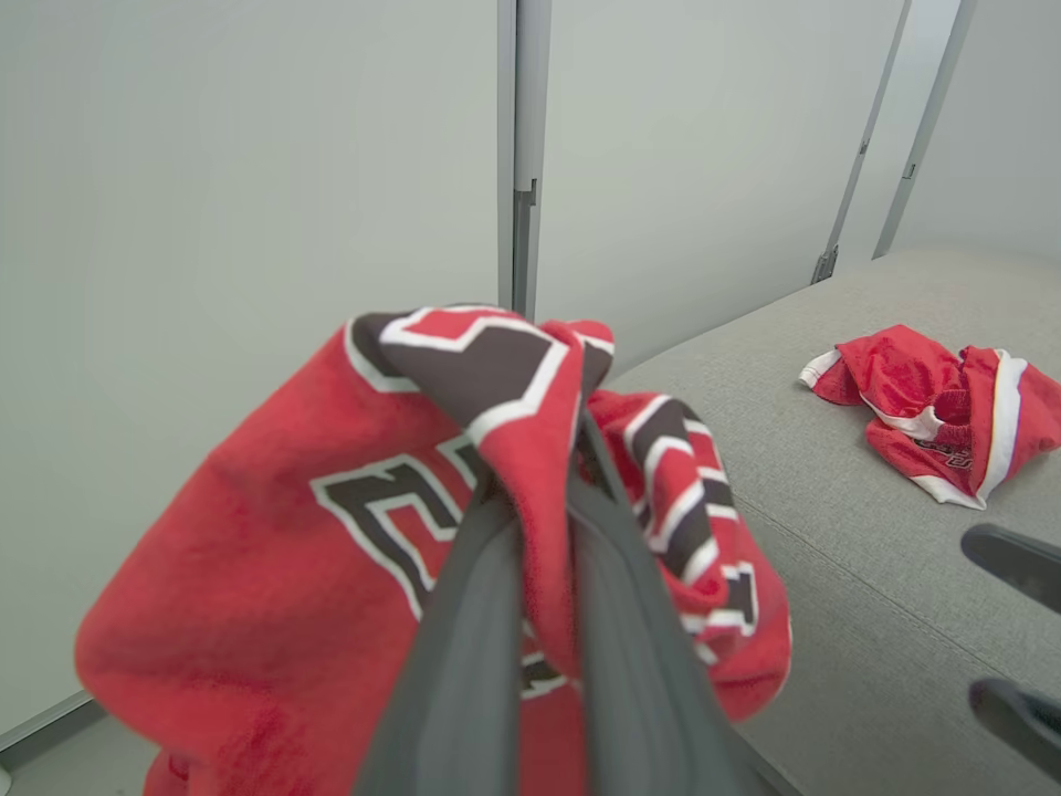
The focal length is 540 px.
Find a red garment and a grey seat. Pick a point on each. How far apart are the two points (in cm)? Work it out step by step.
Red garment: pixel (972, 410), depth ≈ 40.8 cm
Grey seat: pixel (912, 626), depth ≈ 35.6 cm
Gap across the image ≈ 16.4 cm
Depth gap = 40.8 - 35.6 = 5.2 cm
Distance = √(gap across the image² + depth gap²) = √(16.4² + 5.2²) = 17.2 cm
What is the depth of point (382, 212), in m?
0.555
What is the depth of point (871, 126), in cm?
131.4
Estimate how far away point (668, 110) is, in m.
0.790
